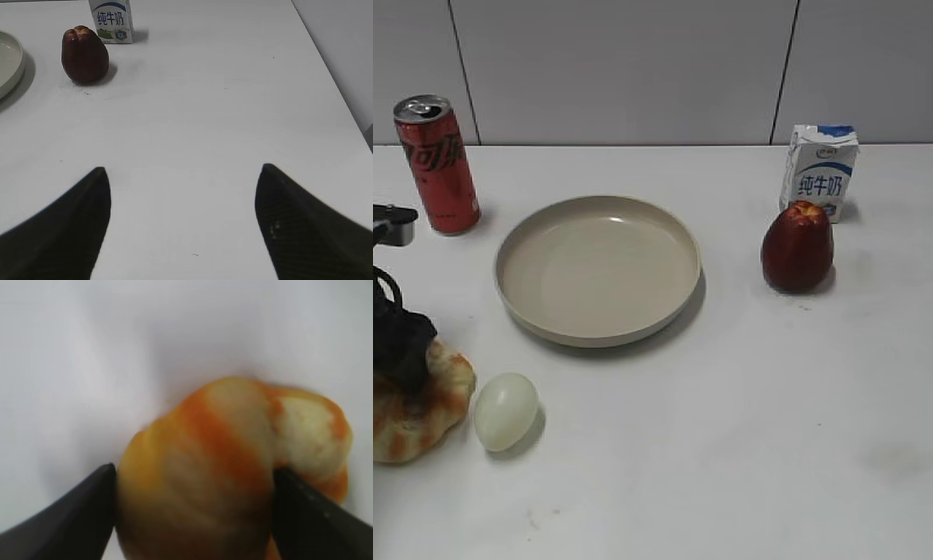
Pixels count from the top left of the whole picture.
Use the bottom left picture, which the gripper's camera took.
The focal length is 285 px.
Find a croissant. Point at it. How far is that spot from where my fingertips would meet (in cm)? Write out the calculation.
Where the fingertips would meet: pixel (193, 489), depth ≈ 12.0 cm
Croissant: pixel (221, 426), depth ≈ 10.1 cm
Forward = object depth - fingertip depth = 10.1 - 12.0 = -1.9 cm
Right of the fingertips ≈ 1.0 cm
Down from the fingertips ≈ -2.7 cm
Total distance = √(forward² + right² + down²) = √((-1.9)² + 1.0² + (-2.7)²) = 3.4 cm
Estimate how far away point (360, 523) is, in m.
0.078
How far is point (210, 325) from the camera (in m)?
0.117
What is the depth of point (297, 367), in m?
0.124
